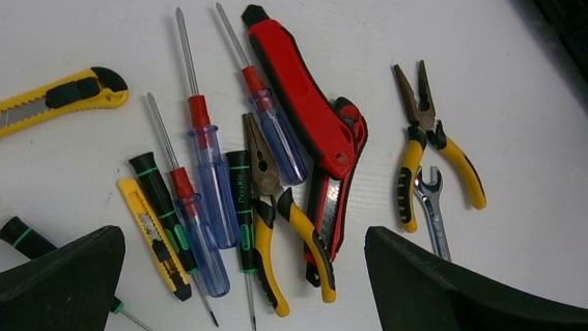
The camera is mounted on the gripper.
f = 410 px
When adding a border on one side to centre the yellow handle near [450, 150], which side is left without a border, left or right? Left
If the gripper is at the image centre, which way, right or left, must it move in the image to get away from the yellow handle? Left
